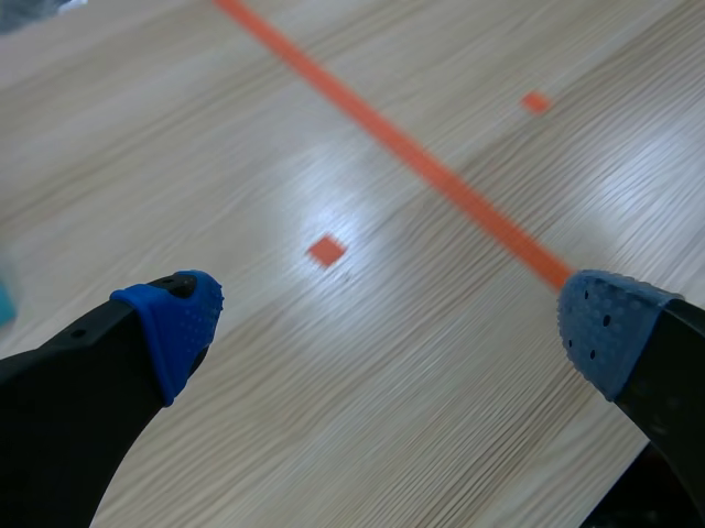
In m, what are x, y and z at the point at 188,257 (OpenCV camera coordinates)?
(-0.115, -0.010, 0.298)

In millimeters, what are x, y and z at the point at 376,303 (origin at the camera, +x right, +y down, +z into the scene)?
(13, 20, 279)

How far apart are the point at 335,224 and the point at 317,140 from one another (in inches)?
3.18

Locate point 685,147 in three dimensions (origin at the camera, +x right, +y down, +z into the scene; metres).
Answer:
(0.252, -0.095, 0.327)

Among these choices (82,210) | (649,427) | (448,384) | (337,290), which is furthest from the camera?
(82,210)

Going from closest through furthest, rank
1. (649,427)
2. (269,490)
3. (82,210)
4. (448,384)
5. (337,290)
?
(649,427) < (269,490) < (448,384) < (337,290) < (82,210)

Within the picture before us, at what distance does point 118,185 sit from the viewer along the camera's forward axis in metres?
0.328

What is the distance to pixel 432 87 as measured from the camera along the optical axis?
364 millimetres

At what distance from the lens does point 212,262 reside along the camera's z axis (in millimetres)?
296

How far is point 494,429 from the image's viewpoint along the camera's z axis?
0.243 m

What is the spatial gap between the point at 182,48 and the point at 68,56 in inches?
4.15

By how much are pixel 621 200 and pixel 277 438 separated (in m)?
0.284

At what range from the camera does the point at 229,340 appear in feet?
0.888

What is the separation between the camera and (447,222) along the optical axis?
0.999 ft

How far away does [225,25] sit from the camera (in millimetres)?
409

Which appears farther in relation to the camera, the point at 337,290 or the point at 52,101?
the point at 52,101

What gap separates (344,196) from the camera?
0.317 metres

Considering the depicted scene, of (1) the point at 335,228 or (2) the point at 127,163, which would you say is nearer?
(1) the point at 335,228

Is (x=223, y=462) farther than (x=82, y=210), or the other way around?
(x=82, y=210)

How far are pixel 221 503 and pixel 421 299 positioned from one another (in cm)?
16.3

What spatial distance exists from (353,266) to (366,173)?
7.9 cm

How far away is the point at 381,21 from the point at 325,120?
0.135m

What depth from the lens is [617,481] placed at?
0.230 m
